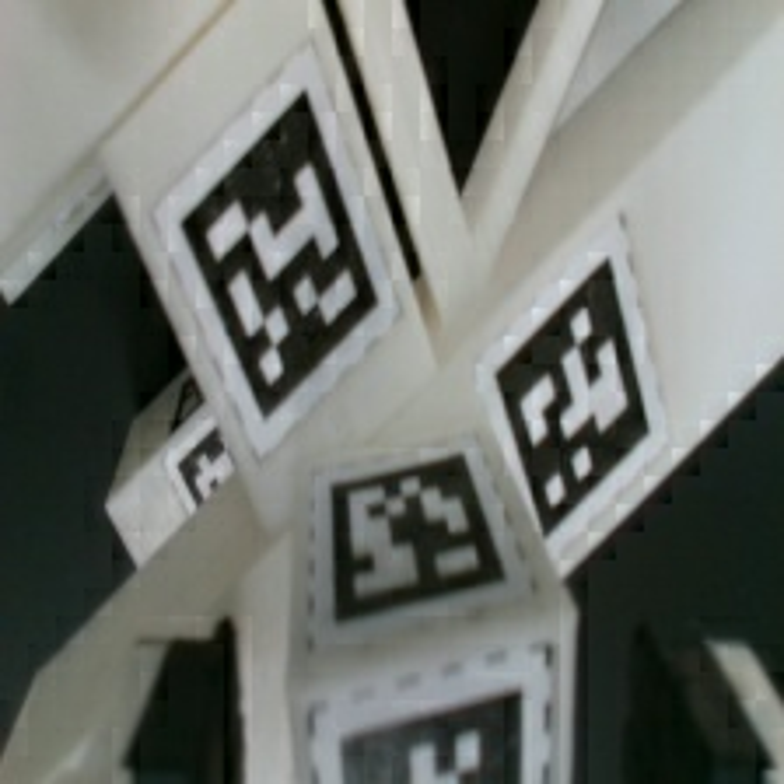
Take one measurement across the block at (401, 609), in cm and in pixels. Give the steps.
Actual span ≈ 3.1 cm
Edge pixels: (295, 609), (572, 609)
Apparent span = 572 - 295 = 277 px
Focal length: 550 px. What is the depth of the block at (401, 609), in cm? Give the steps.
Distance from the camera = focal length × actual span / apparent span = 550 × 3.1 / 277 = 6.2 cm
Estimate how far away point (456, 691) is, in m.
0.06
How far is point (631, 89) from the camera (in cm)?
9.2
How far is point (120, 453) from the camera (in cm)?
18.7
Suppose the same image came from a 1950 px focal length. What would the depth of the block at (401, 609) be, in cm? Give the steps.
Distance from the camera = focal length × actual span / apparent span = 1950 × 3.1 / 277 = 21.8 cm
